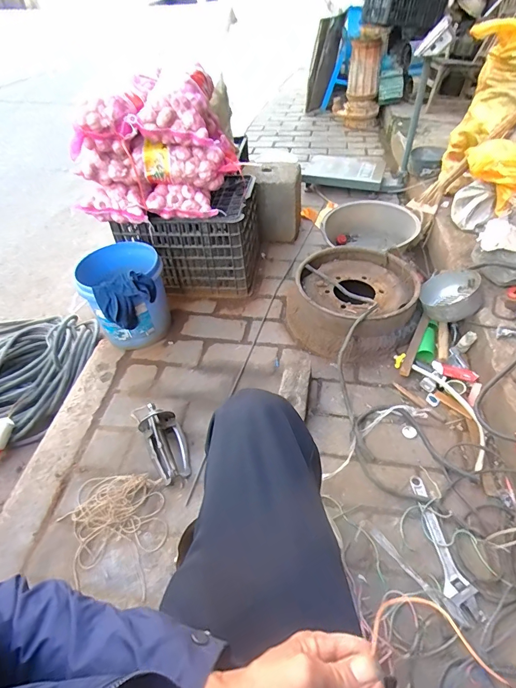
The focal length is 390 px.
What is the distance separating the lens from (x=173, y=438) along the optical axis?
3.533 ft

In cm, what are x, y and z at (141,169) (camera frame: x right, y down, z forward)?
(-37.2, -55.6, 124.0)

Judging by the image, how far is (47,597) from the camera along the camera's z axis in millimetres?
353

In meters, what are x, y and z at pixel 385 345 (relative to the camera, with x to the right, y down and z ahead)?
(0.400, 0.006, 1.219)

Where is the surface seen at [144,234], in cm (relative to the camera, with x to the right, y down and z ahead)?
(-39.6, -38.2, 135.8)

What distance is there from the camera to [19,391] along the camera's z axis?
4.646 feet

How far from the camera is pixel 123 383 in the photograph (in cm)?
125.7

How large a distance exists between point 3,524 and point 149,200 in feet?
3.346

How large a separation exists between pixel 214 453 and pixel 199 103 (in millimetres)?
1045

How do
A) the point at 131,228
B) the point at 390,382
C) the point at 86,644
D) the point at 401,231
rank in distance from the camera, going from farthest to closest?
the point at 401,231 > the point at 131,228 > the point at 390,382 > the point at 86,644

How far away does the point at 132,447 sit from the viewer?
3.484 feet

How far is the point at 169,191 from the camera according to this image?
4.218 ft

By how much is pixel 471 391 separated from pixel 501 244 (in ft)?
1.487

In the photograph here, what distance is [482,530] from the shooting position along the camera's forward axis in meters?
0.867

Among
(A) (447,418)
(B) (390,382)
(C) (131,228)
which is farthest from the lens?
(C) (131,228)

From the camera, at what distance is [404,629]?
734 mm

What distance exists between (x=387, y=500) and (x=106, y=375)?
93.2 centimetres

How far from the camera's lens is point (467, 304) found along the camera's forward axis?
1162 millimetres

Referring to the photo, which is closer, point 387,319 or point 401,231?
point 387,319

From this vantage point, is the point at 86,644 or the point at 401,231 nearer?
the point at 86,644

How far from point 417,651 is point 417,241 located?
4.669 ft

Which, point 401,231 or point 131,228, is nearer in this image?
point 131,228

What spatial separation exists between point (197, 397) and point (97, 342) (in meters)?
0.481
